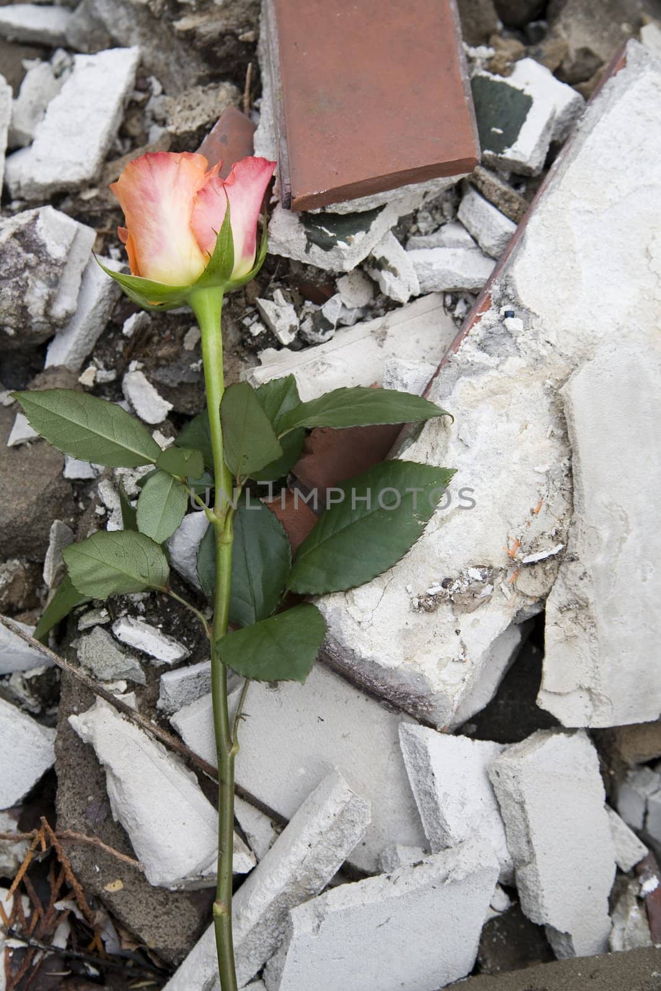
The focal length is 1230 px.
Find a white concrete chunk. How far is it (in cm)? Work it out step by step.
Location: (317, 753)
Edge pixels: (204, 698), (414, 803)
Size in the image = sqrt((414 - 204)^2 + (803 - 698)^2) = 235 px
Physical size: about 8.7 cm
Depth = focal length * physical size / size in the image = 1230 * 8.7 / 235 = 45.5 cm
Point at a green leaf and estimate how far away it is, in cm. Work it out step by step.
Location: (361, 409)
Edge pixels: (282, 419), (444, 409)
Size in the image = sqrt((444 - 282)^2 + (419 - 409)^2) = 162 px
Physical size: about 5.3 cm
Depth = focal length * physical size / size in the image = 1230 * 5.3 / 162 = 40.2 cm
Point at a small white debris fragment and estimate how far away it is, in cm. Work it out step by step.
Location: (559, 837)
Edge pixels: (539, 731), (581, 954)
Size in the image = sqrt((581 - 539)^2 + (954 - 731)^2) = 227 px
Physical size: about 8.3 cm
Depth = focal length * physical size / size in the image = 1230 * 8.3 / 227 = 45.0 cm
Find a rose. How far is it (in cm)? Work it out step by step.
Location: (188, 213)
Edge pixels: (120, 233), (264, 191)
Size in the image = sqrt((264 - 120)^2 + (233 - 191)^2) = 150 px
Physical size: about 4.7 cm
Depth = focal length * physical size / size in the image = 1230 * 4.7 / 150 = 38.5 cm
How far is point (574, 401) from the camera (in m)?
0.438
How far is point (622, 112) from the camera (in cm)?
47.1
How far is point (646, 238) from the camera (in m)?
0.461
